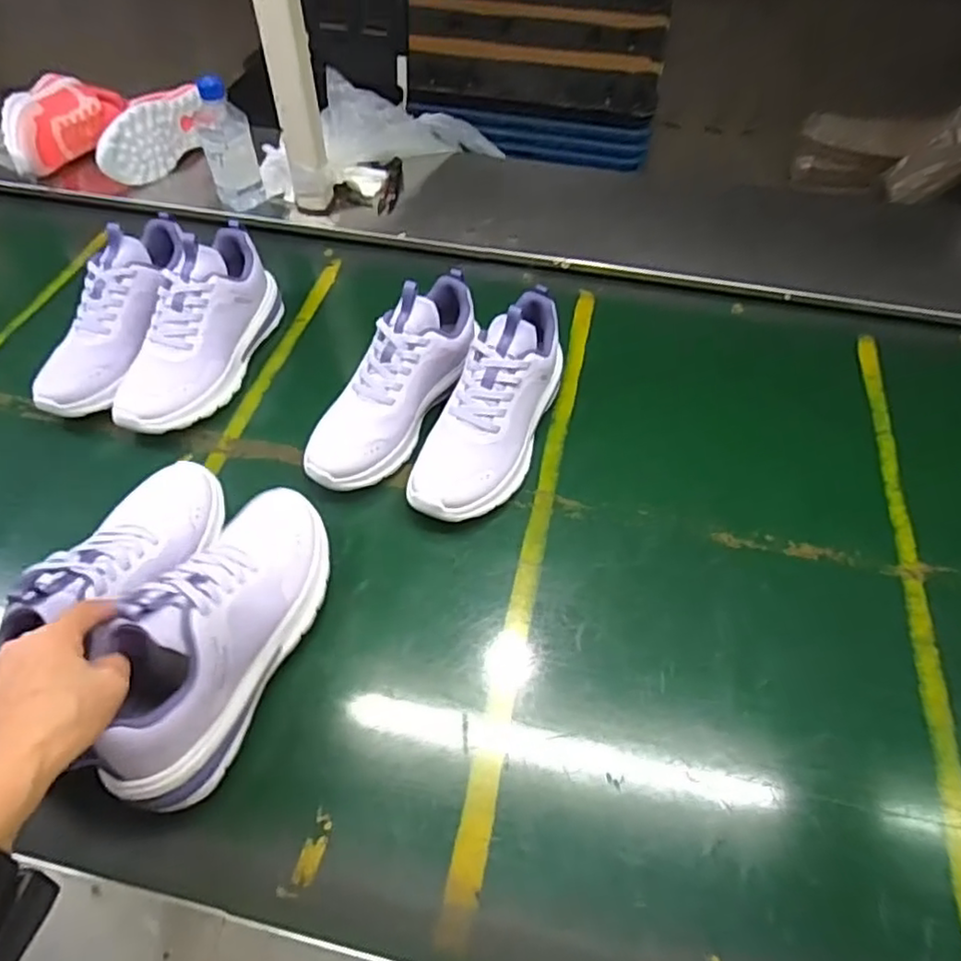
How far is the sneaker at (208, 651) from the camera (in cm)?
50.4
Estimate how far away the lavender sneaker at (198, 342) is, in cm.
72.8
